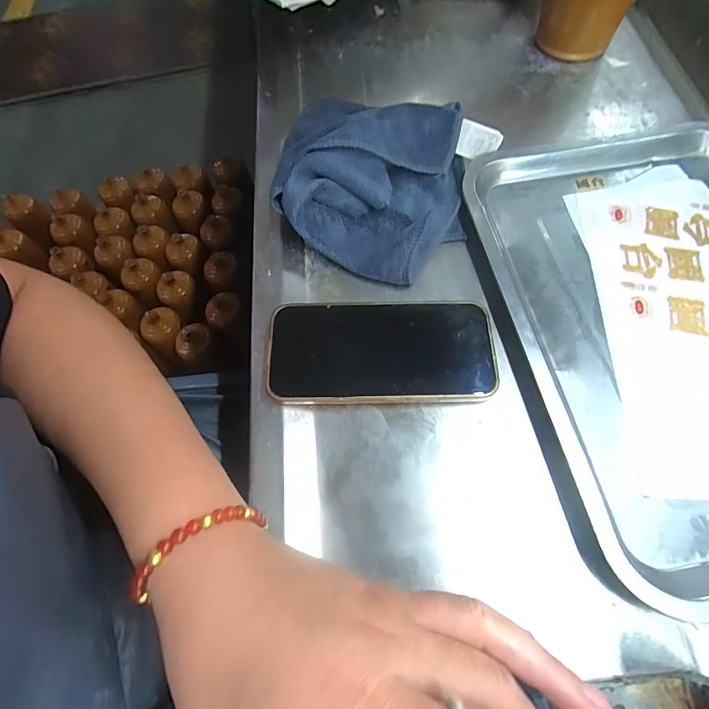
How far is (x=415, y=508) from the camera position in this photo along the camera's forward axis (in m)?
0.27

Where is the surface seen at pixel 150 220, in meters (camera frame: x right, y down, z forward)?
(-0.486, -0.320, 1.007)

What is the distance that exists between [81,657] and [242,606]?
68mm

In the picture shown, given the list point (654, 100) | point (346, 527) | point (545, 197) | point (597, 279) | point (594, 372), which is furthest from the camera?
point (654, 100)

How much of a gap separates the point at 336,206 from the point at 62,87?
2094 millimetres

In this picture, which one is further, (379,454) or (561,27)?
(561,27)

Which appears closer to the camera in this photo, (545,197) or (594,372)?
(594,372)

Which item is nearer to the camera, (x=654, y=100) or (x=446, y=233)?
(x=446, y=233)

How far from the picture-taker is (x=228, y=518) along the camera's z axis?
18.5 centimetres

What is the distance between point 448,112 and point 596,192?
0.15 meters

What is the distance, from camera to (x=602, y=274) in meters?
0.33

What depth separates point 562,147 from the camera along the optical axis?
1.229ft

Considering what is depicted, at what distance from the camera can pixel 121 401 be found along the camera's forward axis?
224mm

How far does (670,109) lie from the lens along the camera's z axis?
0.43 metres

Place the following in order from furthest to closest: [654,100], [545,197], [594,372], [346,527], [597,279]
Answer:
[654,100], [545,197], [597,279], [594,372], [346,527]

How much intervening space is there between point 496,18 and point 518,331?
44.0 cm

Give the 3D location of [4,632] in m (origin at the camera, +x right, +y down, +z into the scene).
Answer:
(-0.114, 0.090, 0.137)

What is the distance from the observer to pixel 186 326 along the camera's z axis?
0.84 meters

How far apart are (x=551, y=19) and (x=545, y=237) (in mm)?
277

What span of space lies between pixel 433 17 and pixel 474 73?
12.2 cm

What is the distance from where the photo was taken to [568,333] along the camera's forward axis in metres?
0.31

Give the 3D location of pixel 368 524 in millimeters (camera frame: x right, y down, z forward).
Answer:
(9, 106, 263)

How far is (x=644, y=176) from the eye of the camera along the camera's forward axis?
37.8cm
